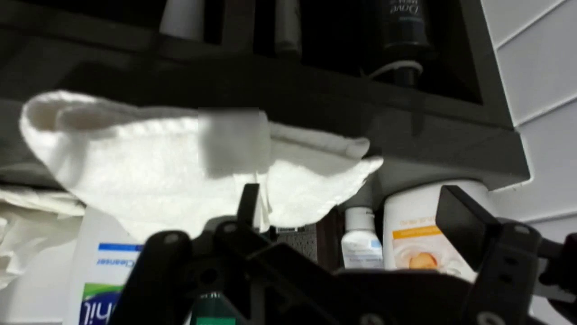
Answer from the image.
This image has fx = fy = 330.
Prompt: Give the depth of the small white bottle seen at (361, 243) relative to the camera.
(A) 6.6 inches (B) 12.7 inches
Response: B

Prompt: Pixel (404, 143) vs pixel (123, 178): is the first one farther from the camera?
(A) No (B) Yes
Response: B

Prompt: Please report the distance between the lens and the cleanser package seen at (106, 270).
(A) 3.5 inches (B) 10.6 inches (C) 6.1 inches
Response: B

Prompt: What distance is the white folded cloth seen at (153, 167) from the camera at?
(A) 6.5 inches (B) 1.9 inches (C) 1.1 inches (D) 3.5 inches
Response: A

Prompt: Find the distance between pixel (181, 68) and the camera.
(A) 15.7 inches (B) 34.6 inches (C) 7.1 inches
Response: C

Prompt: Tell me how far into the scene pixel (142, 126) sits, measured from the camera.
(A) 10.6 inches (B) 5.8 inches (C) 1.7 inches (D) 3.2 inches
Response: B

